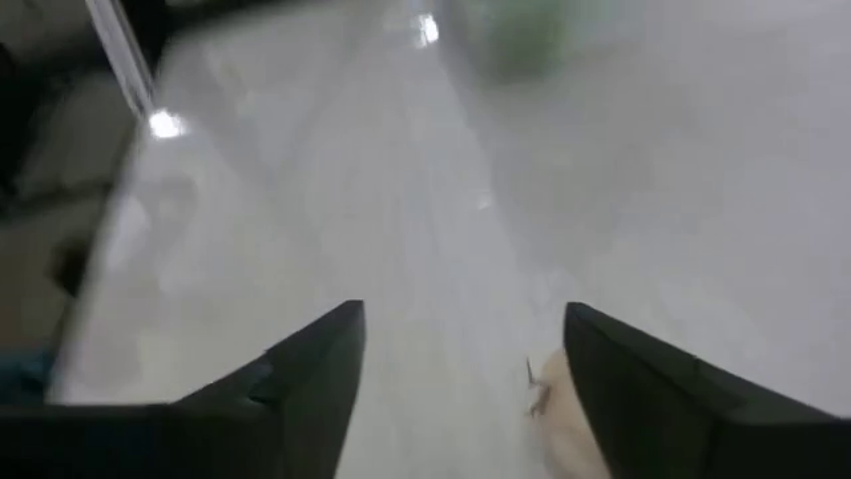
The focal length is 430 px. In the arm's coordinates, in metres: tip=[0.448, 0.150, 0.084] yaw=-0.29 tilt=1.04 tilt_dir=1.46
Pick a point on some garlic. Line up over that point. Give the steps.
Garlic: pixel (565, 407)
Spot straight below the gripper: (514, 407)
Offset right in the picture: about 0.018 m
Offset up in the picture: about -0.011 m
Picture right, in the arm's axes = (cos(yaw), sin(yaw)) = (cos(-0.29), sin(-0.29)) = (0.958, -0.286)
Picture up, in the arm's axes = (-sin(yaw), cos(yaw)) = (0.286, 0.958)
Move = offset right * picture right + offset up * picture up = 0.018 * (0.958, -0.286) + (-0.011) * (0.286, 0.958) = (0.014, -0.016) m
New position = tip + move = (0.448, 0.150) + (0.014, -0.016) = (0.462, 0.134) m
Length of the move = sqrt(0.014^2 + (-0.016)^2) = 0.021 m
Lined up already (within 0.02 m)? 0.021 >= 0.02, so no
